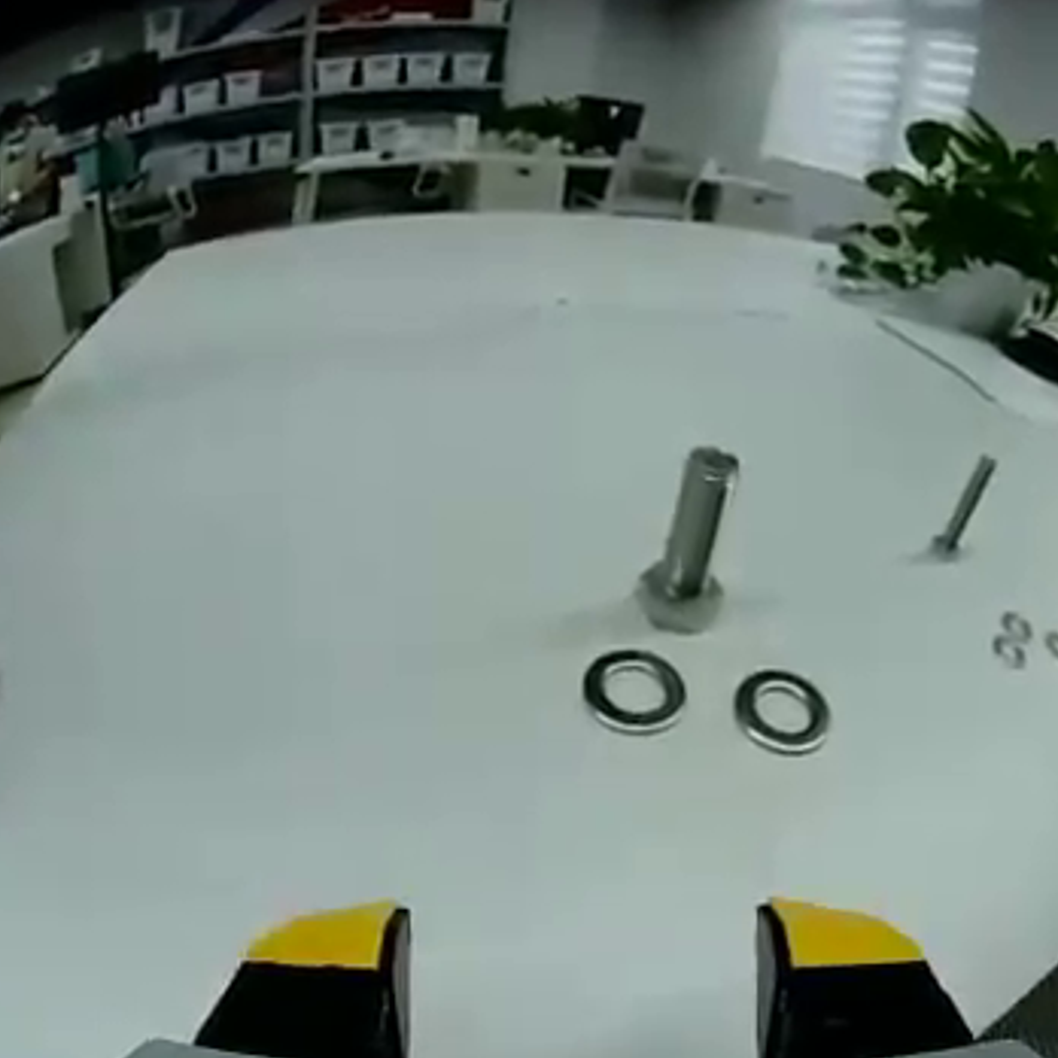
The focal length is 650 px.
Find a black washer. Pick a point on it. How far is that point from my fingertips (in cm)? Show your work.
Where the fingertips would meet: at (558, 876), depth: about 12.4 cm
Black washer: at (633, 722), depth: about 21.4 cm
Ahead = object depth - fingertip depth = 21.4 - 12.4 = 9.0 cm
Right of the fingertips: about 2.4 cm
Down from the fingertips: about -1.9 cm
Total distance = sqrt(ahead^2 + right^2 + down^2) = sqrt(9.0^2 + 2.4^2 + (-1.9)^2) = 9.5 cm
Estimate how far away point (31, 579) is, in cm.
23.3
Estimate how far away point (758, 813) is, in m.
0.193
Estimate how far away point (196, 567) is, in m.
0.250
